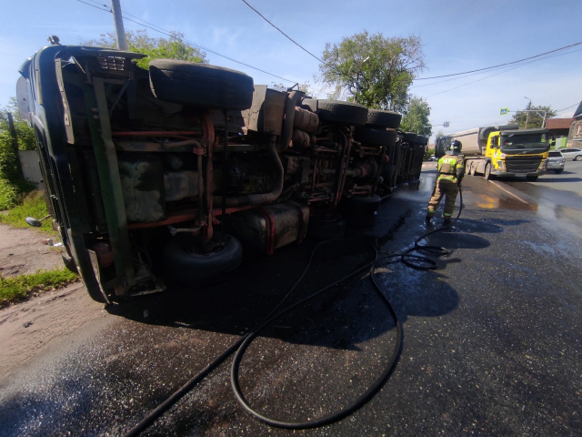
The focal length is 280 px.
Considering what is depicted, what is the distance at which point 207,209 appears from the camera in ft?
9.10

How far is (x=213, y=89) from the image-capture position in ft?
7.47

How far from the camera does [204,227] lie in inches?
111

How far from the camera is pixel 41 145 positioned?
2469mm

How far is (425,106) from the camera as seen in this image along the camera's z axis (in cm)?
4919

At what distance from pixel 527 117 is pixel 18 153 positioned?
64.7 metres

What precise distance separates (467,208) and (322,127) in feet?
18.0

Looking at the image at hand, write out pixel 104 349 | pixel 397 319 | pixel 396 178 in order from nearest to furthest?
pixel 104 349 → pixel 397 319 → pixel 396 178

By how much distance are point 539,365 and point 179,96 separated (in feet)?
11.1

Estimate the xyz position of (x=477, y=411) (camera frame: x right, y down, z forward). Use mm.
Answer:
(1143, 1182, 1719)

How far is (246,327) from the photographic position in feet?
8.04

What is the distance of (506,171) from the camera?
1377 centimetres

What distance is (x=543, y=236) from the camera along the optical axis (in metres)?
5.15

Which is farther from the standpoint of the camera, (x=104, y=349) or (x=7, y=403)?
(x=104, y=349)

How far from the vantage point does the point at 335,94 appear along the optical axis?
73.8ft

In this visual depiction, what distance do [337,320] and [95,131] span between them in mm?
2498

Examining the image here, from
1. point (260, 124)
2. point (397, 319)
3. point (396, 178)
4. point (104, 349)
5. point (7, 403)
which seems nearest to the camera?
point (7, 403)

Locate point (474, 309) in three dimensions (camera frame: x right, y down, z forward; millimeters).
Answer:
(1830, 913, 2807)

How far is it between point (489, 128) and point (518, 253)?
50.6ft

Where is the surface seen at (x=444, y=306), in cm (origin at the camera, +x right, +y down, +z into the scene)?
(156, 89, 286)

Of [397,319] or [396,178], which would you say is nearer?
[397,319]

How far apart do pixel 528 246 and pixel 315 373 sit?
15.2ft

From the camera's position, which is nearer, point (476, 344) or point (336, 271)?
point (476, 344)
